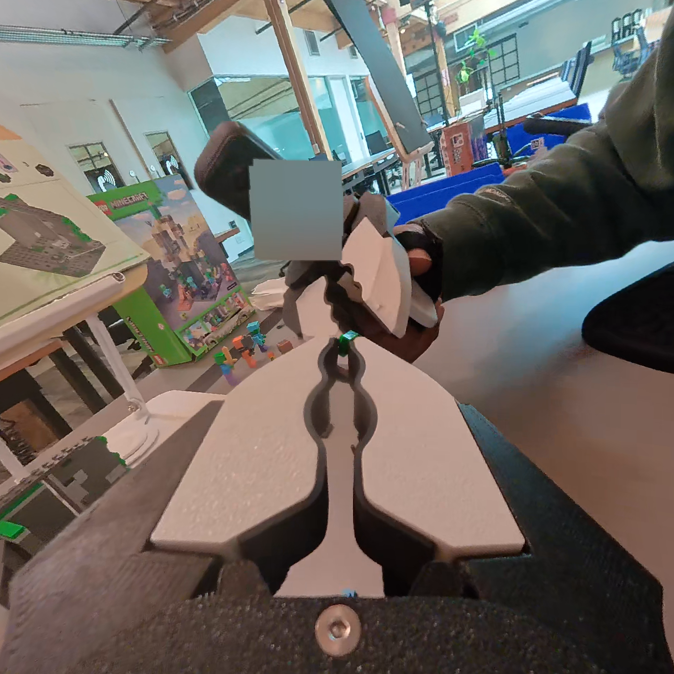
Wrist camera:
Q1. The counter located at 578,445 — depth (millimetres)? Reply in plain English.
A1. The counter located at 578,445 appears at a camera distance of 237 millimetres.

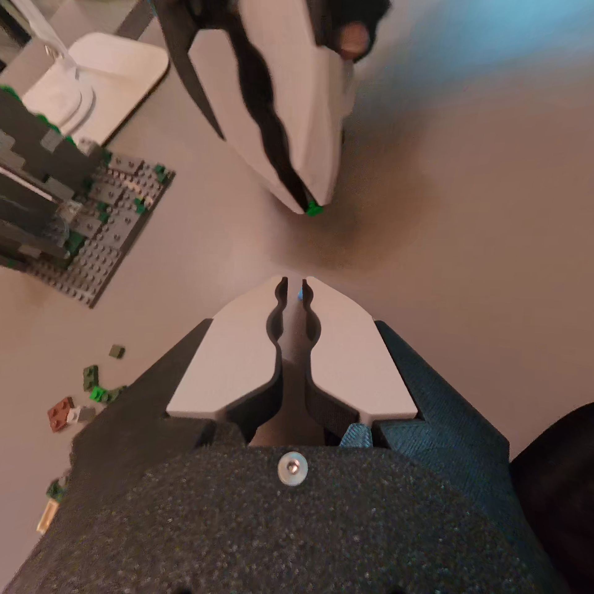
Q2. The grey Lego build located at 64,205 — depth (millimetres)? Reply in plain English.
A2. The grey Lego build located at 64,205 appears at a camera distance of 218 millimetres.

